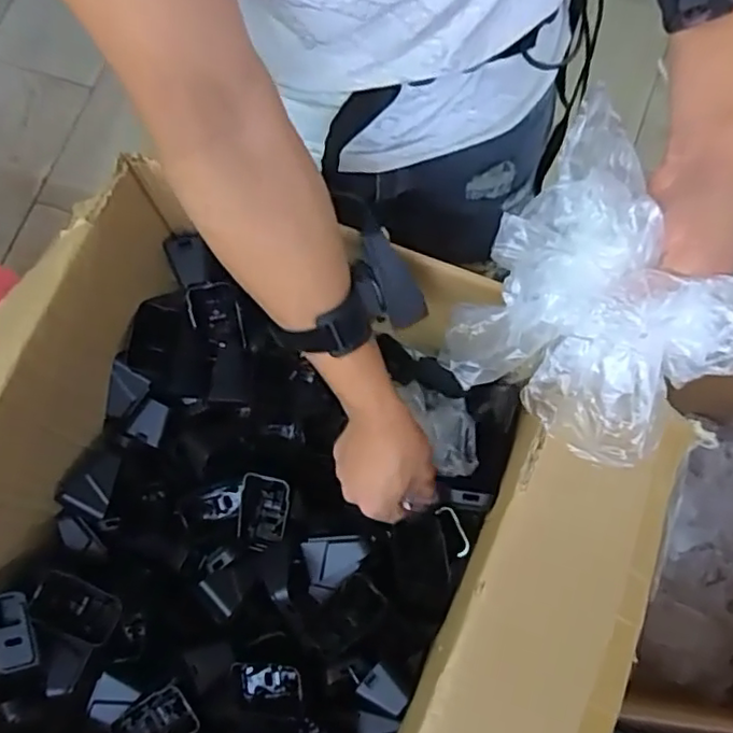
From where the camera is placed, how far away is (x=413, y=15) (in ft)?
1.343

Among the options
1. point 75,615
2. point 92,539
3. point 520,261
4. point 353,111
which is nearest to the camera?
point 520,261

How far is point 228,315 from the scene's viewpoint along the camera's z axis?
65.5cm

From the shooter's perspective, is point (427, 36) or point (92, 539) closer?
point (427, 36)

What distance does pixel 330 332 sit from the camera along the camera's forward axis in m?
0.434

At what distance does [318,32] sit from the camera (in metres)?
0.410

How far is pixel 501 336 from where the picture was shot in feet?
1.277

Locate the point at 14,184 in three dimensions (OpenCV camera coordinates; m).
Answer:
(-0.780, -0.390, 1.491)

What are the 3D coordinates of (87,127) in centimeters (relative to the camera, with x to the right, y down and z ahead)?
(-61.6, -51.3, 150.7)

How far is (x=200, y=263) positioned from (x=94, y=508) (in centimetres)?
24.2

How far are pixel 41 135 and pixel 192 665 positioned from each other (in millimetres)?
1386

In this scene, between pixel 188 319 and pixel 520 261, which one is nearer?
pixel 520 261

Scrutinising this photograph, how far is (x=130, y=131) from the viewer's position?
60.21 inches

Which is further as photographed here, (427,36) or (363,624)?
(363,624)

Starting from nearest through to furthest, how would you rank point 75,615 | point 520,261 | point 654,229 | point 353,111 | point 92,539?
point 654,229 < point 520,261 < point 353,111 < point 75,615 < point 92,539

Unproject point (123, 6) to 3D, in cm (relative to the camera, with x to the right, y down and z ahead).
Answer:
(-10.2, -14.7, 29.3)

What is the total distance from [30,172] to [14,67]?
11.14 inches

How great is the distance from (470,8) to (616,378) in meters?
0.231

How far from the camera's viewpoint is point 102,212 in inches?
20.28

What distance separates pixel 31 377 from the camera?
1.619 ft

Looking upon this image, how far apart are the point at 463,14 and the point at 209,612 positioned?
0.482 meters

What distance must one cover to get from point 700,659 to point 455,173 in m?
0.903

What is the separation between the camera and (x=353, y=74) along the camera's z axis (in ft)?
1.466
